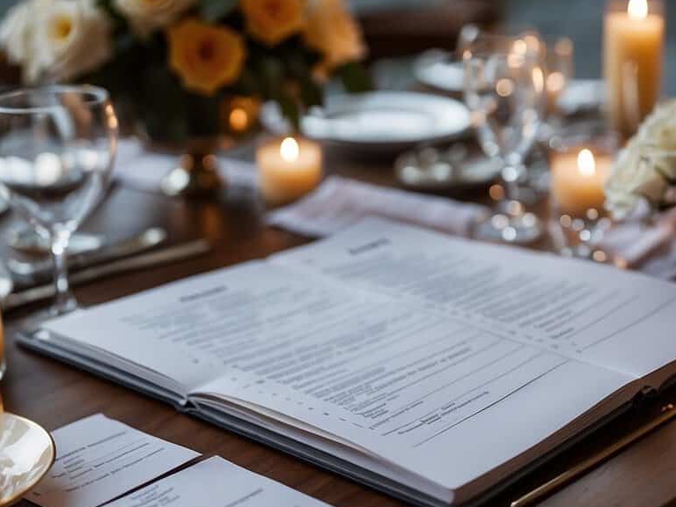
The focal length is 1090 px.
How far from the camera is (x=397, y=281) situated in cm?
108

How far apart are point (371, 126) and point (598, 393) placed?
931mm

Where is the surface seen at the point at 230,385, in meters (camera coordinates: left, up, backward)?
(0.08, -0.10, -0.85)

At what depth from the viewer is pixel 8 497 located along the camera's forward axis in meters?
0.68

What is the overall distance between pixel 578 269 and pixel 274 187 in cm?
46

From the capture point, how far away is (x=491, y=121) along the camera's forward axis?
1.26 m

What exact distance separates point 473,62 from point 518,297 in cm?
34

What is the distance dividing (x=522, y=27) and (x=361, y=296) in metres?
3.52

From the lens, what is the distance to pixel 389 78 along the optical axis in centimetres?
331

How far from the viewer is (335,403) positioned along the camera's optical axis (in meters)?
0.81

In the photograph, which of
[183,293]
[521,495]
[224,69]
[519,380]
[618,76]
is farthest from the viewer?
[618,76]

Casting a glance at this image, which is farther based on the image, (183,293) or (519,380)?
(183,293)

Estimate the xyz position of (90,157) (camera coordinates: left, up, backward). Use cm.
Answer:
(24, 9, -107)

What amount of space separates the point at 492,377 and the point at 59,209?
456 mm

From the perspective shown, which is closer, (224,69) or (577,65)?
(224,69)

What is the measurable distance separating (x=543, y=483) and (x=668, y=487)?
0.08 meters

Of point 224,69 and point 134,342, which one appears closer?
point 134,342

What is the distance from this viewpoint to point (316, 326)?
97cm

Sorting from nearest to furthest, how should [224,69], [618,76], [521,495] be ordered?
[521,495] < [224,69] < [618,76]

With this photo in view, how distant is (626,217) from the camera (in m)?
1.09

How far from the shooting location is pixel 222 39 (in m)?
1.34

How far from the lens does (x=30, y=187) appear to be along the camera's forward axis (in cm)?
103

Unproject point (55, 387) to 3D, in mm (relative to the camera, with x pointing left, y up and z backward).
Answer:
(232, -111, -902)
